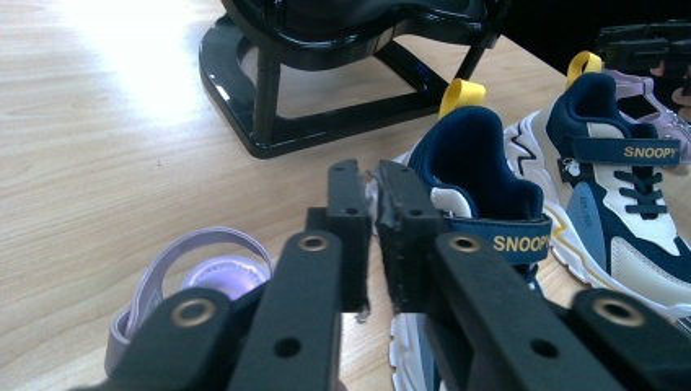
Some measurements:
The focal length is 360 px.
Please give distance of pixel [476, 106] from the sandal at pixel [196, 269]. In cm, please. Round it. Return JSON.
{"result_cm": 20}
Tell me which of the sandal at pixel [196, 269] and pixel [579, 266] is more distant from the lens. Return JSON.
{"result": "pixel [579, 266]"}
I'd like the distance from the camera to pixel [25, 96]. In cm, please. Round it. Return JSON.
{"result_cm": 27}
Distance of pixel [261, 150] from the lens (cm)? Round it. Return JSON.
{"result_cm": 29}
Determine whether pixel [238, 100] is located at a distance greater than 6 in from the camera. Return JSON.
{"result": true}
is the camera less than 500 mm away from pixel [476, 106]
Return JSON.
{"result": true}
